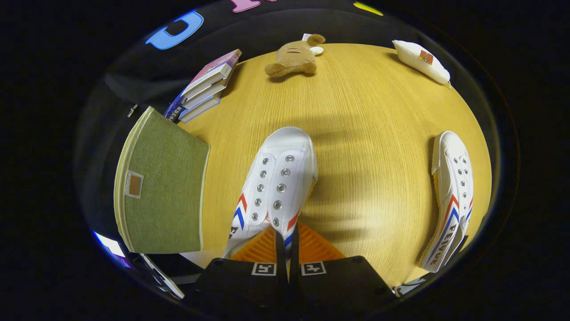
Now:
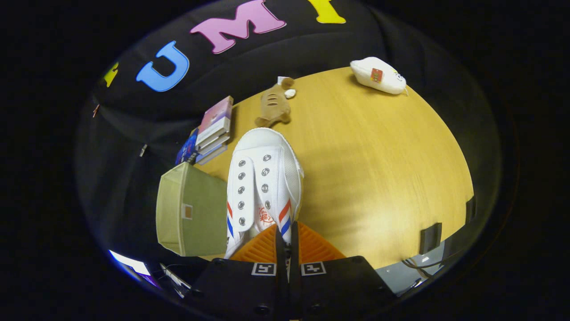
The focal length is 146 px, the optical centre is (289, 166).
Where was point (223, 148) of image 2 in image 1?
[215, 101]
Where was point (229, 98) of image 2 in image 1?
[237, 51]
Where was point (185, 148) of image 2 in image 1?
[173, 103]
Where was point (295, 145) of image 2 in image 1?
[319, 103]
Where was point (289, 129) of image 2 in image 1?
[312, 83]
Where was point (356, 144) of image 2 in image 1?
[407, 119]
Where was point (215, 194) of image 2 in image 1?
[183, 160]
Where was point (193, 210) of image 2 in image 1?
[143, 181]
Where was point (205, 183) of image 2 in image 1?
[170, 141]
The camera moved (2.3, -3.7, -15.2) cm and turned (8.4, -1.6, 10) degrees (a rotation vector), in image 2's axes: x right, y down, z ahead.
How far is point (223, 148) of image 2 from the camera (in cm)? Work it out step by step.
In image 1: (215, 101)
Lens distortion: too large to triangulate
Depth: about 52.9 cm
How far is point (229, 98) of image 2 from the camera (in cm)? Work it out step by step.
In image 1: (237, 51)
Lens distortion: too large to triangulate
Depth: about 56.1 cm
